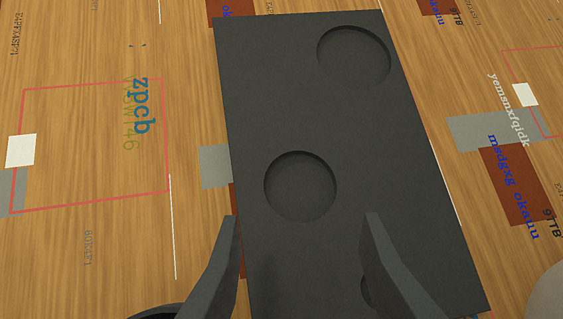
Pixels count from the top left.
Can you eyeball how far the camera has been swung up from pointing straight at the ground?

21 deg

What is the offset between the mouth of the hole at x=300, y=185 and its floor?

0.2 in

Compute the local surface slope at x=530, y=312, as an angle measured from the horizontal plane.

67 deg

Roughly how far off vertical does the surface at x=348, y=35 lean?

90 deg

